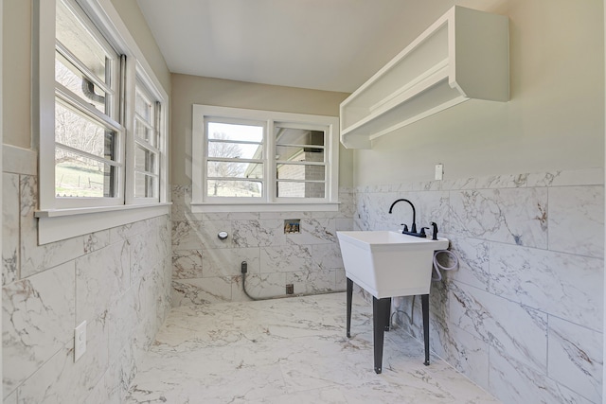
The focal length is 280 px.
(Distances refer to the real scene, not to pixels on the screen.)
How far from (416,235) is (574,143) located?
1.07 m

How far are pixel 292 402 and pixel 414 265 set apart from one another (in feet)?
3.57

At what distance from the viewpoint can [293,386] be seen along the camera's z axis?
166 centimetres

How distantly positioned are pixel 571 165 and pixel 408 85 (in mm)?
1164

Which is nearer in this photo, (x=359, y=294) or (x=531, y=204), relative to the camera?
(x=531, y=204)

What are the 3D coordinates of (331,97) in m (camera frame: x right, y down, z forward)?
(0.34, -1.24, 3.28)

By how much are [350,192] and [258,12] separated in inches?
82.1

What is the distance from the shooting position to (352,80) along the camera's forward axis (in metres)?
2.98

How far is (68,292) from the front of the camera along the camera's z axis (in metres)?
1.05

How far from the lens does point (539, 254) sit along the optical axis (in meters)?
1.33

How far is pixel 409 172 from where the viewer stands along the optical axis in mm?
2336

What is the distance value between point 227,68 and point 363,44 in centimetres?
131

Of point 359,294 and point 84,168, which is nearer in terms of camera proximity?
point 84,168

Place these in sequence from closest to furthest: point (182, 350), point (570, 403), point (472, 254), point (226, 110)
point (570, 403) < point (472, 254) < point (182, 350) < point (226, 110)

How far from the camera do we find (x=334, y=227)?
10.8 ft

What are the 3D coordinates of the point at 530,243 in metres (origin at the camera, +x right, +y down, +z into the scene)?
(1.13, 0.21, 1.37)

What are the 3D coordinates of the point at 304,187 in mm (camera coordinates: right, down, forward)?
(17, -170, 3312)

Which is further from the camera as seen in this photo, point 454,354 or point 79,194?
point 454,354

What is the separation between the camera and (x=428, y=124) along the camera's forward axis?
6.88ft

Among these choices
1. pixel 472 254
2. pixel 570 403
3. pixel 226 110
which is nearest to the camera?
pixel 570 403

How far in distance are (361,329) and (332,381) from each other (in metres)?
0.74

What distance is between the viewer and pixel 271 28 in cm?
209

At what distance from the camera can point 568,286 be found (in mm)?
1213
